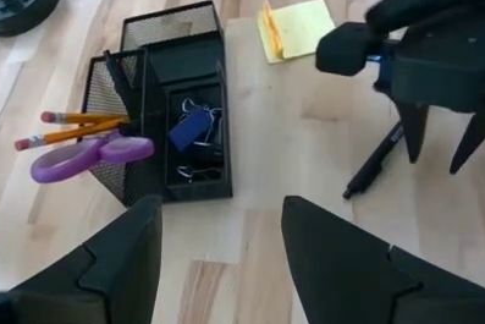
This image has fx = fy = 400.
**Question:** I need to line up with the black pen at (370, 170). How far sideways (cm)?
**Answer:** 14.2 cm right.

**Question:** aim check on the organizer at (123, 92), tolerance 4.5 cm
Yes or no?
**Answer:** No.

**Question:** Estimate depth: the black pen at (370, 170). Use cm.
**Answer:** 33.1 cm.

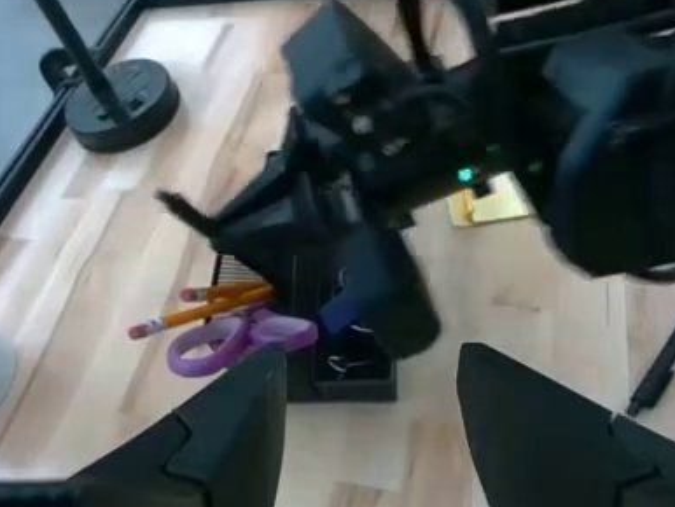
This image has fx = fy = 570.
**Question:** I need to line up with the orange pencil at (219, 306). How far sideways (cm)?
**Answer:** 7.4 cm left.

**Question:** Estimate depth: the black pen at (658, 376). Use cm.
**Answer:** 35.8 cm.

